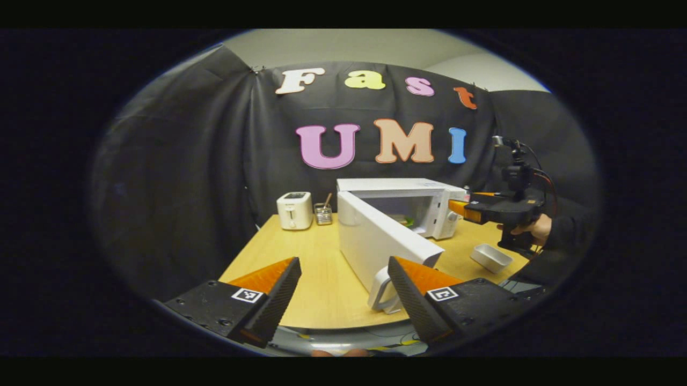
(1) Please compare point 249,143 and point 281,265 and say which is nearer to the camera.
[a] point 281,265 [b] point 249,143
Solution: [a]
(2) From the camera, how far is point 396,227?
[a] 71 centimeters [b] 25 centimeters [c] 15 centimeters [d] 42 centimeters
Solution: [b]
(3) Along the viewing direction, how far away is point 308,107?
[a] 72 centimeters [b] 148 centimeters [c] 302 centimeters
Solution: [a]
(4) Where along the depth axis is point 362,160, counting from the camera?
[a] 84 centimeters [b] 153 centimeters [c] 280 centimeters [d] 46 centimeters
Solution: [a]
